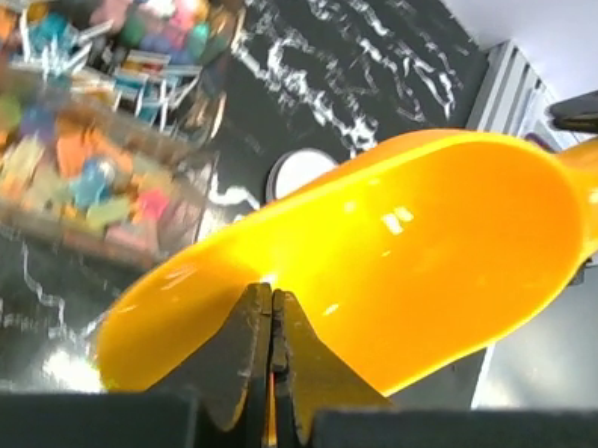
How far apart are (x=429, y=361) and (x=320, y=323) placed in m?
0.03

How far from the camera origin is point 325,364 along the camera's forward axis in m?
0.09

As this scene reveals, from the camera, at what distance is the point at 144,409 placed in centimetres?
3.4

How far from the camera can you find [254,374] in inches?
3.42

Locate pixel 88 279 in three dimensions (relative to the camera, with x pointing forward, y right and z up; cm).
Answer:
(39.6, -14.4, -3.8)

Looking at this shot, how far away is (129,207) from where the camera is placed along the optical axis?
0.40m

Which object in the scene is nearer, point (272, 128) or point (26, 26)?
point (26, 26)

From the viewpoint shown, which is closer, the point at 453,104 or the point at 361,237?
the point at 361,237

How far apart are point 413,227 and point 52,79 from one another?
1.016ft

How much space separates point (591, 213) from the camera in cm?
14.4

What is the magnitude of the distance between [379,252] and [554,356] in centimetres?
64.2

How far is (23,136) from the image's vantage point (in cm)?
36.5

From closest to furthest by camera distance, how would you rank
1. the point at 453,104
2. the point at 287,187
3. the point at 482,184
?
1. the point at 482,184
2. the point at 287,187
3. the point at 453,104

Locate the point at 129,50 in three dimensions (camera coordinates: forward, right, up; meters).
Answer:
(0.427, -0.125, 0.127)

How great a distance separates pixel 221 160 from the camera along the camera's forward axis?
47.9cm

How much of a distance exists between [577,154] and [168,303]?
11.2 cm

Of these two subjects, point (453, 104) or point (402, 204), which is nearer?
point (402, 204)

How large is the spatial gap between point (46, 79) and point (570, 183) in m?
0.34

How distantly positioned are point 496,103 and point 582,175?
63.7cm

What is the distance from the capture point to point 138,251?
0.40 m

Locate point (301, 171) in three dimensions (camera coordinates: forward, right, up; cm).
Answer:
(51.4, 0.2, 4.6)

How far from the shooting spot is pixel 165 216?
1.361ft

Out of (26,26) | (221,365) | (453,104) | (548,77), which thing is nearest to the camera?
(221,365)
